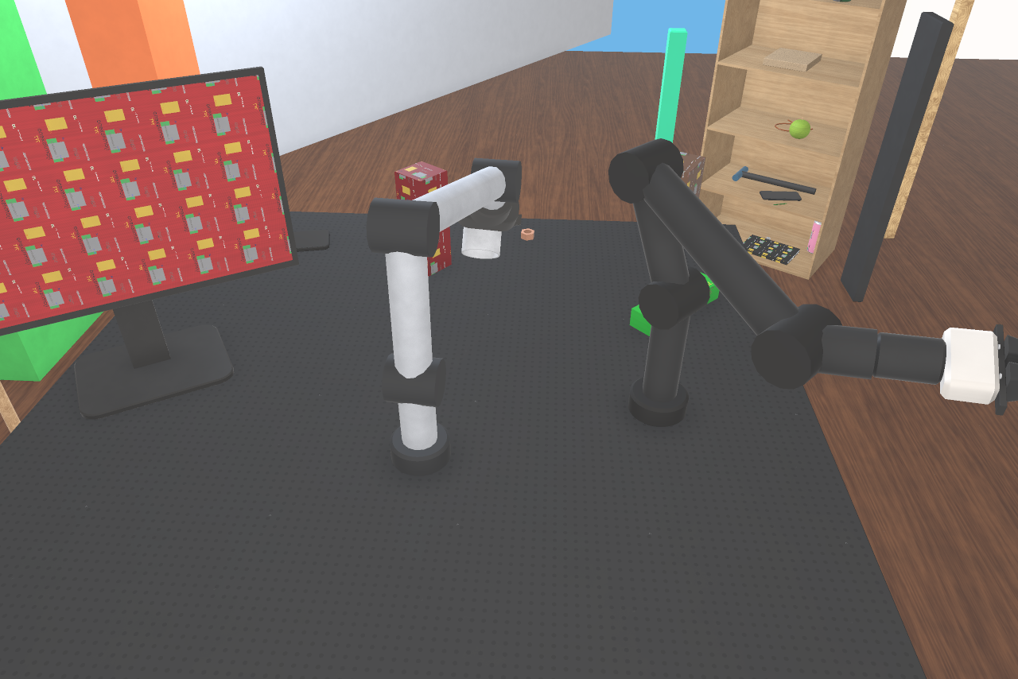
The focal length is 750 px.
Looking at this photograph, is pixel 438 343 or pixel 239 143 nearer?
pixel 239 143

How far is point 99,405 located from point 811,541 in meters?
1.003

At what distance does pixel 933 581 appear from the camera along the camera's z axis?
1731 millimetres

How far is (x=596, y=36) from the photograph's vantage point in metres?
5.817

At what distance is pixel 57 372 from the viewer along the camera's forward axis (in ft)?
7.731

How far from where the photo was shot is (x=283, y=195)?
3.719 feet

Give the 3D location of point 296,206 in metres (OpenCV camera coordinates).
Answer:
(-0.956, -0.599, 3.351)

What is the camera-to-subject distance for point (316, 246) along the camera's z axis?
1.504m

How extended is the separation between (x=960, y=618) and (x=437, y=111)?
3.675 meters

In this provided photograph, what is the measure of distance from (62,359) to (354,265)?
1.499 metres

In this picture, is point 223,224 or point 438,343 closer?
point 223,224

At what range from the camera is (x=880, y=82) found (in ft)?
8.614

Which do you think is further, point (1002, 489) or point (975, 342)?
point (1002, 489)

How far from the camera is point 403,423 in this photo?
0.972 m

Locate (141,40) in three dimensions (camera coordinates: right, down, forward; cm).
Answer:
(-106.0, -86.3, 215.0)

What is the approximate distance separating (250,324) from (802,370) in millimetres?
926

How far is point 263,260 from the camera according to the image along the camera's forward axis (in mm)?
1172

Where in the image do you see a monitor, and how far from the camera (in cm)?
[139,220], 105.0 cm
